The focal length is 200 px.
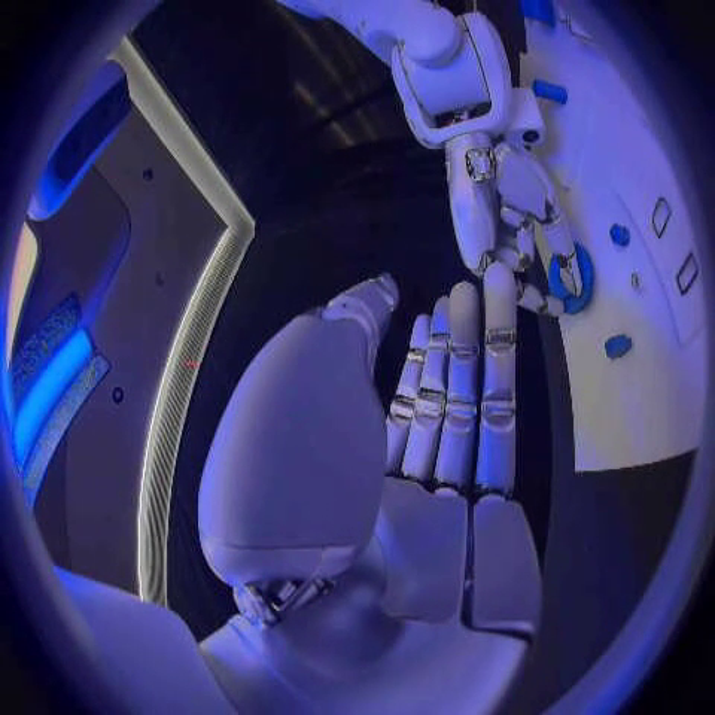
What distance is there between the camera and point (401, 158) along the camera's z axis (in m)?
1.178

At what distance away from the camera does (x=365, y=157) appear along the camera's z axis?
1.271m

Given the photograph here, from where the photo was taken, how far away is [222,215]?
4.550ft
